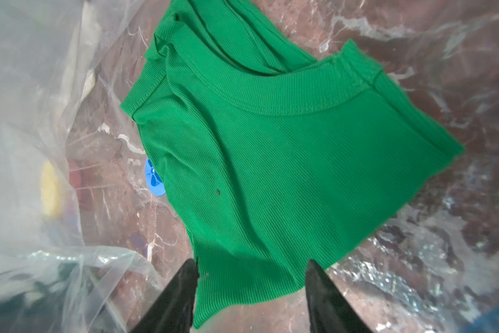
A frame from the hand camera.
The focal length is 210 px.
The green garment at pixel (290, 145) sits 0.078 metres from the gripper's fingertips.
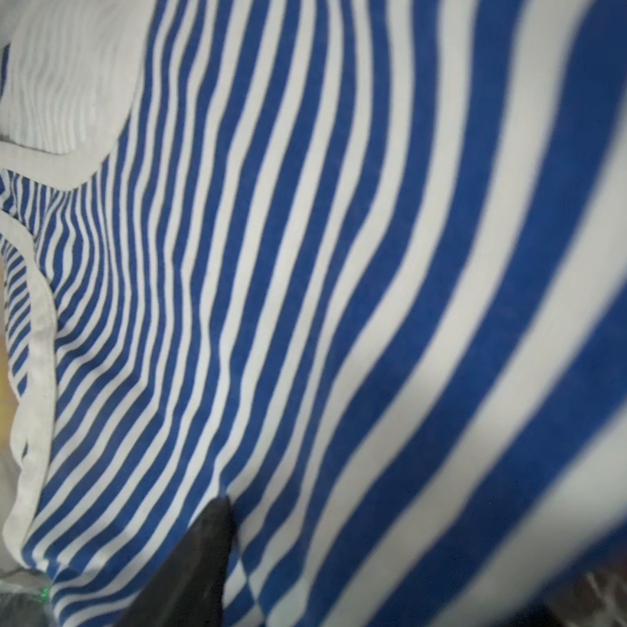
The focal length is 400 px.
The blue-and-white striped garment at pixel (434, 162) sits 0.079 metres from the gripper's fingertips.
